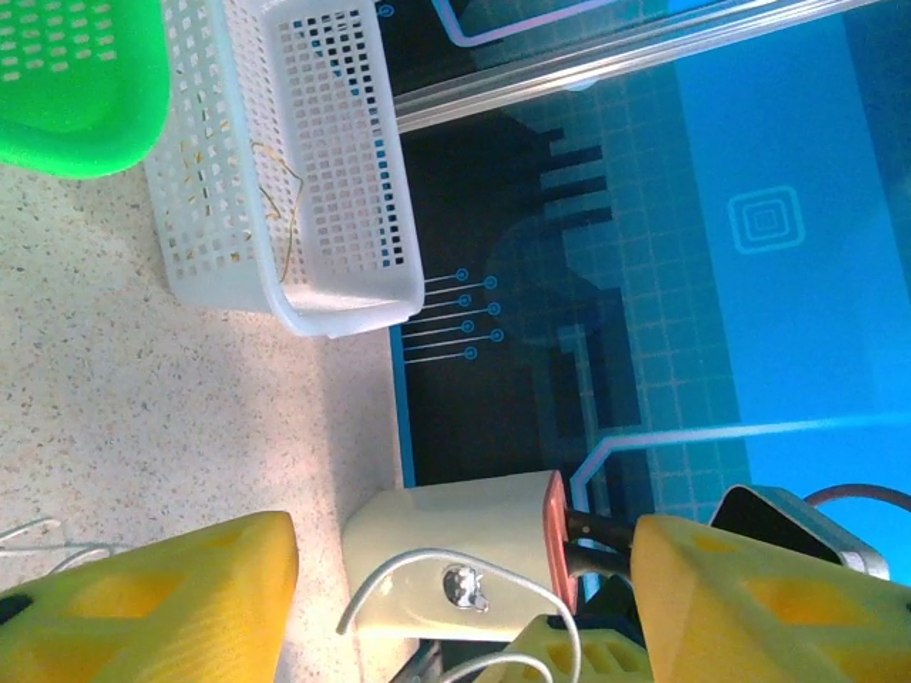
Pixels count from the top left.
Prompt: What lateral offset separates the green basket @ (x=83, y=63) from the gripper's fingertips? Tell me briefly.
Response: From here, 6.9 inches to the left.

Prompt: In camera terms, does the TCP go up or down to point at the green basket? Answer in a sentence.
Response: Go up to aim at the green basket.

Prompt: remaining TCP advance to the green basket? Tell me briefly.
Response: 8.2 inches along the approach axis.

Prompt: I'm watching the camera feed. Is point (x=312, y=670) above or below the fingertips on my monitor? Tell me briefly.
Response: Point (x=312, y=670) appears below the fingertips in the photo.

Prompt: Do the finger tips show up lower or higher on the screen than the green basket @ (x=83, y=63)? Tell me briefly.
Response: The finger tips are lower in the frame.

